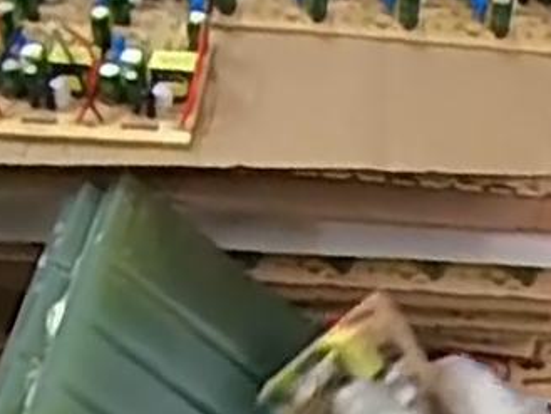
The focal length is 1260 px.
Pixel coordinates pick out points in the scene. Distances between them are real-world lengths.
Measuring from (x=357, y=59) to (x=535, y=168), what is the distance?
0.272ft

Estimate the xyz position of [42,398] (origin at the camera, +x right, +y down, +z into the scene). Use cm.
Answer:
(-6.6, 5.5, 36.8)

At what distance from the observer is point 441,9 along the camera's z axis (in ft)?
1.567

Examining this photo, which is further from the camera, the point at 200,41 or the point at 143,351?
the point at 200,41

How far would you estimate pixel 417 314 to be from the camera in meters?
0.477

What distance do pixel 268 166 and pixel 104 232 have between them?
0.190 feet

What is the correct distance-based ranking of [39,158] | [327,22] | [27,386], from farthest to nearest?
[327,22] > [39,158] > [27,386]

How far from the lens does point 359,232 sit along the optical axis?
17.61 inches

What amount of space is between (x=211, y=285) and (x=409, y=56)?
0.369 feet

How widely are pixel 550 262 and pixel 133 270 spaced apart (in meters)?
0.153

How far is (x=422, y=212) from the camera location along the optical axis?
0.435m

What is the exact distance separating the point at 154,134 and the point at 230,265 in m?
0.057

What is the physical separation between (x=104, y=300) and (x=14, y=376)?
3.6cm

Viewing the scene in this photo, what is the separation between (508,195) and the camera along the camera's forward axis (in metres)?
0.442

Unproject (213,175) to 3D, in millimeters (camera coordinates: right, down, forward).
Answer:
(-21, -11, 427)

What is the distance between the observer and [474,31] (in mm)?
470

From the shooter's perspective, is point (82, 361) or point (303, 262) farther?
point (303, 262)

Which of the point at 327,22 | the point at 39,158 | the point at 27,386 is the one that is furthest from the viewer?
the point at 327,22

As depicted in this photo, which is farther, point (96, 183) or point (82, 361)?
point (96, 183)

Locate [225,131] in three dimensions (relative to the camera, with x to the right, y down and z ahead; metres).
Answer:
(-0.017, -0.026, 0.432)

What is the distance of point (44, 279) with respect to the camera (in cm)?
40.3

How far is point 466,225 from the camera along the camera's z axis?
0.437 meters

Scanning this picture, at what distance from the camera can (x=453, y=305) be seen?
47.4 cm
